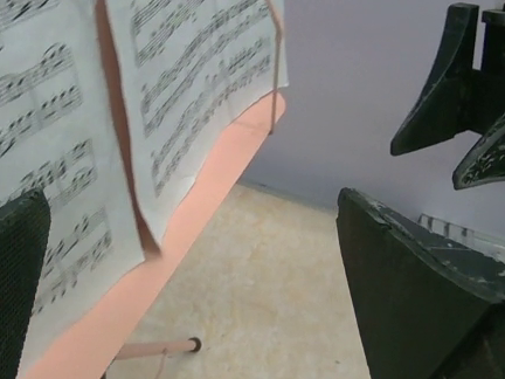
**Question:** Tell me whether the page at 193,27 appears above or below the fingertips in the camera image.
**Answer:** above

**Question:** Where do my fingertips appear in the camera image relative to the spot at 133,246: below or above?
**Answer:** above

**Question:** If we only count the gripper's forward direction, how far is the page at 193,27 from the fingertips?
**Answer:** 15.5 centimetres

